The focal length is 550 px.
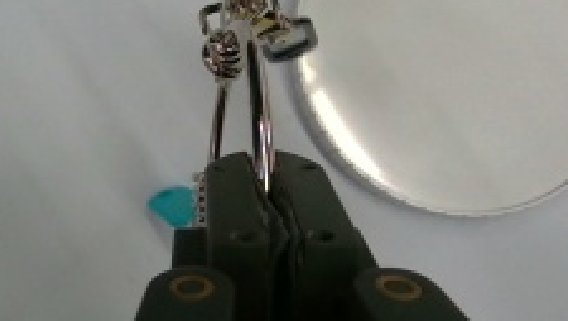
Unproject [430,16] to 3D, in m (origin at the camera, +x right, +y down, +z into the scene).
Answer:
(0.070, -0.070, 0.280)

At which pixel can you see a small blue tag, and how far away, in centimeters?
(167, 203), 26.4 centimeters

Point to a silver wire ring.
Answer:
(256, 97)

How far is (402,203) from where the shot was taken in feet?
0.930

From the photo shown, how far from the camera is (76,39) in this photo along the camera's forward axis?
10.45 inches

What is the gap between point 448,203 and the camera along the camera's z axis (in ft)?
0.898

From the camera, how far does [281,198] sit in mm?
103

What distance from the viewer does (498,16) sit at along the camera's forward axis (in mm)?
285

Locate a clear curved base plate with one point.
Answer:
[463, 54]

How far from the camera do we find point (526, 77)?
28.5 centimetres

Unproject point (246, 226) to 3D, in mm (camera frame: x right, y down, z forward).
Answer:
(-6, 10, 87)

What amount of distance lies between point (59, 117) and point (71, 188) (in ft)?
0.118

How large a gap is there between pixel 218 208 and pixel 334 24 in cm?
19.7

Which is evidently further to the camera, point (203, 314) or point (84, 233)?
point (84, 233)

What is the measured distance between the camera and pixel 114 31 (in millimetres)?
268

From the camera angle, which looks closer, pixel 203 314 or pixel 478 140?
pixel 203 314

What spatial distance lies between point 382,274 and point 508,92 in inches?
9.13

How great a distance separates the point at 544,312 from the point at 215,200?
0.251m

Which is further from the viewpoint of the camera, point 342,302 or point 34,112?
point 34,112

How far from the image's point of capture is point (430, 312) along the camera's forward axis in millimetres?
69
